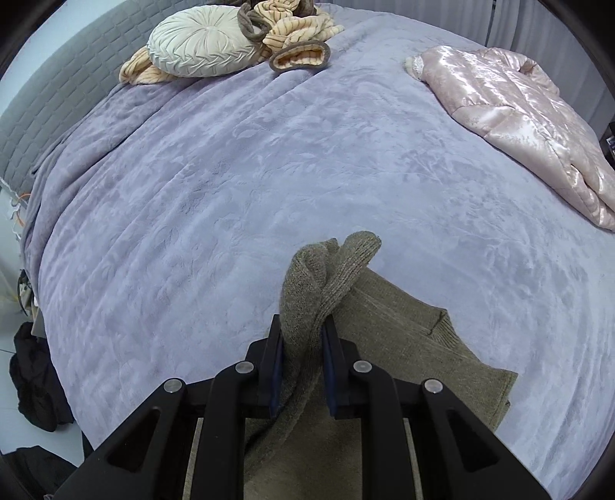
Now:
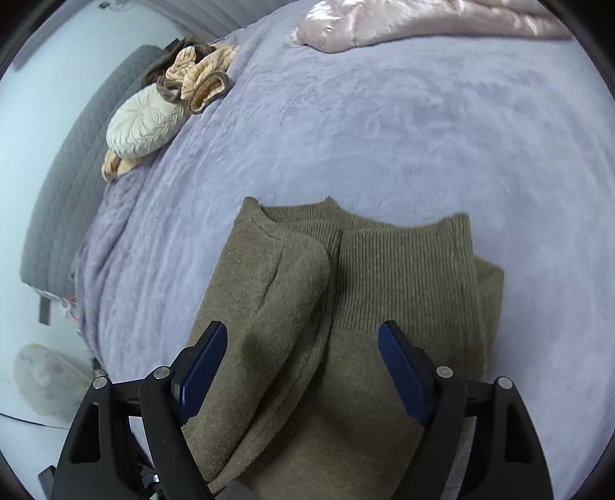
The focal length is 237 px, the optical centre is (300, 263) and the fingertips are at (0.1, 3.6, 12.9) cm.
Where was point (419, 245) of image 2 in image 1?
[487, 381]
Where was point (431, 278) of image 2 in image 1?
[483, 403]
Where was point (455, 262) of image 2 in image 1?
[500, 399]
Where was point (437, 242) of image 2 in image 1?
[497, 383]
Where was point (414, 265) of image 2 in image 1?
[479, 392]
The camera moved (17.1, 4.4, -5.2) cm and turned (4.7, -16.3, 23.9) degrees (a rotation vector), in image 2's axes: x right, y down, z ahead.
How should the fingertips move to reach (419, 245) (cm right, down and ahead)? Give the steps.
In image 1: (487, 381)
Lens distortion: too large to triangulate
Depth by eye ≈ 13.6 cm
Right of the camera ≈ 7.5 cm
Down from the camera ≈ -1.1 cm
From the fingertips = (right, down, depth) − fingertips = (7.5, -1.1, 13.6) − (0.1, 3.6, 12.9) = (7.4, -4.7, 0.7) cm
Between the fingers? no
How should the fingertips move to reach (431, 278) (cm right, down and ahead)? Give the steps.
In image 1: (483, 403)
Lens distortion: too large to triangulate
Depth by eye ≈ 12.8 cm
Right of the camera ≈ 7.9 cm
Down from the camera ≈ 0.9 cm
From the fingertips = (right, down, depth) − fingertips = (7.9, 0.9, 12.8) − (0.1, 3.6, 12.9) = (7.8, -2.7, -0.1) cm
Between the fingers? no
